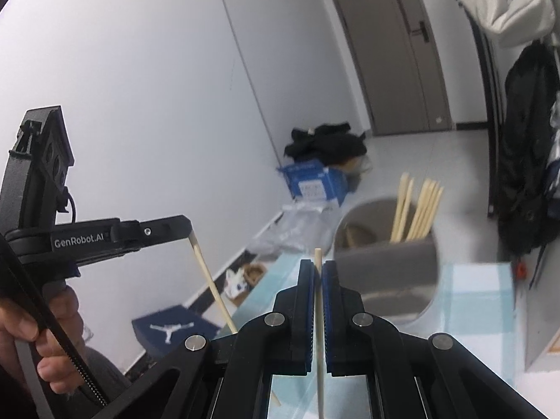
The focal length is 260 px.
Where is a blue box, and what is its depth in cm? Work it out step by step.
Position in the image: (310, 181)
Edges: (284, 177), (347, 184)
Apparent size = sqrt((347 - 284)^2 + (184 - 177)^2) = 63 px
True size: about 39.2 cm
Depth = focal length * true size / apparent size = 260 * 39.2 / 63 = 161.8 cm
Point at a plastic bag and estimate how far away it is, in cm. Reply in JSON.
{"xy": [306, 227], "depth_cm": 118.3}
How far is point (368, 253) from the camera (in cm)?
26.0
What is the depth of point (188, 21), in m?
0.916
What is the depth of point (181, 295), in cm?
94.6
